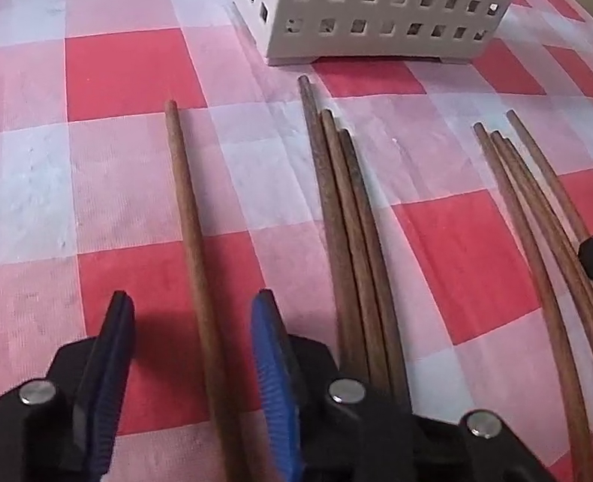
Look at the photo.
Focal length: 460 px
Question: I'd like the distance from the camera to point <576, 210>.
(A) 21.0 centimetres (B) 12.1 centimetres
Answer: A

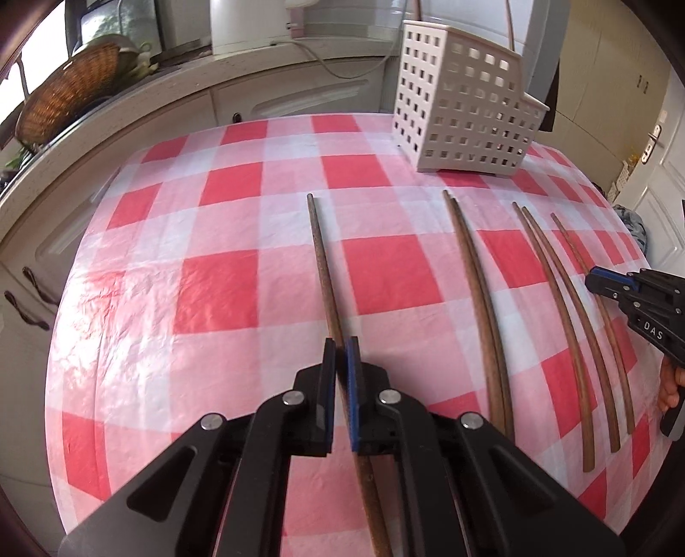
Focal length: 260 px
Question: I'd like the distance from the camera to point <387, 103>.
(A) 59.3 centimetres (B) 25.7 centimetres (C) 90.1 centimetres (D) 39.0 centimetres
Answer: A

